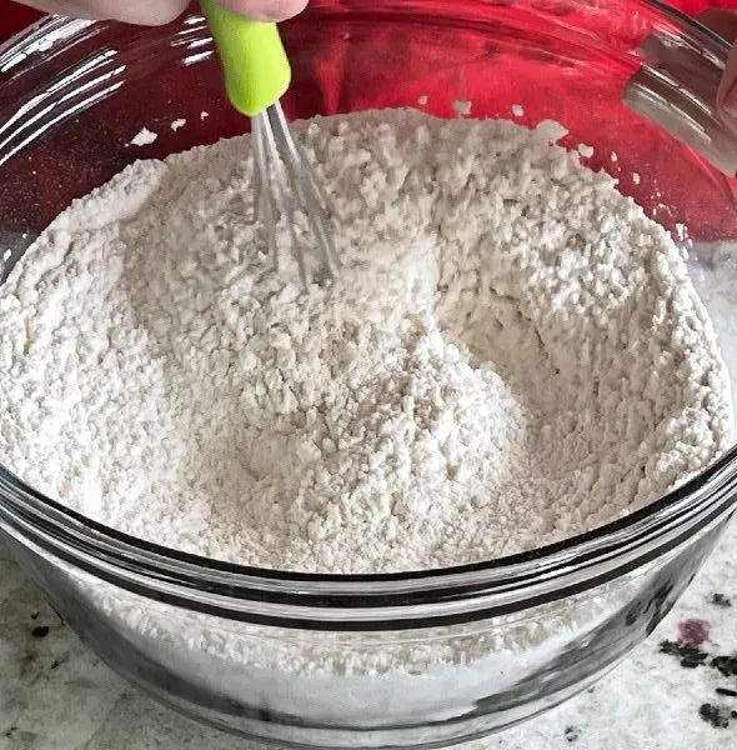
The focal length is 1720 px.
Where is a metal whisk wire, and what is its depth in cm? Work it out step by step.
Location: (291, 195)
Opposite edges: (262, 111), (321, 280)
Size in pixels = √((321 - 262)² + (280 - 111)²) = 179 px
True size ≈ 5.8 cm
Distance = focal length · true size / size in pixels = 1720 · 5.8 / 179 = 55.7 cm
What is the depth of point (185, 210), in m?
0.57
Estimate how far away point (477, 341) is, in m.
0.57
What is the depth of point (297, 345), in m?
0.54
